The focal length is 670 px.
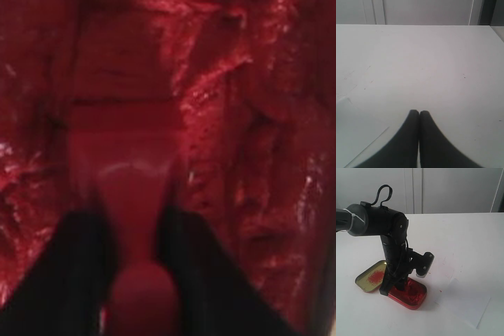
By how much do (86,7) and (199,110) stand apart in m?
0.029

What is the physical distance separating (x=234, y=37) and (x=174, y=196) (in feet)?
0.098

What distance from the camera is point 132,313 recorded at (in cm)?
10.1

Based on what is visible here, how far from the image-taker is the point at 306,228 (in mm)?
131

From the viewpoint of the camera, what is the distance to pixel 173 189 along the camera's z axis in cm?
11.4

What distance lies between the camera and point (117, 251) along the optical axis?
0.357 feet

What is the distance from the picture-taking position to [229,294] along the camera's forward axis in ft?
0.299

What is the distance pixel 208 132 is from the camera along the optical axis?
0.128 meters

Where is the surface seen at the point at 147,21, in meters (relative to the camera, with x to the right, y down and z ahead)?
(-0.003, -0.025, 0.115)

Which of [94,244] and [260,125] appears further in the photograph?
[260,125]

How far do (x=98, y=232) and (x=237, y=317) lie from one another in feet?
0.097

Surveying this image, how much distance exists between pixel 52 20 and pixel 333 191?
6.0cm

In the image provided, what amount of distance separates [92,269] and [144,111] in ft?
0.104

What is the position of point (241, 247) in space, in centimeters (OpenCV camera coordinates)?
(1.4, 1.5, 13.5)

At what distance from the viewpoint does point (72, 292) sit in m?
0.090

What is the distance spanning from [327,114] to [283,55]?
0.013 m

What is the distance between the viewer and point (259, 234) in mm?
133

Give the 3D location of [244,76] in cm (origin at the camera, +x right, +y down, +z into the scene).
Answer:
(1.4, -1.7, 12.2)

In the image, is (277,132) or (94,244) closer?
(94,244)

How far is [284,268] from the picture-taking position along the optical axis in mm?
135
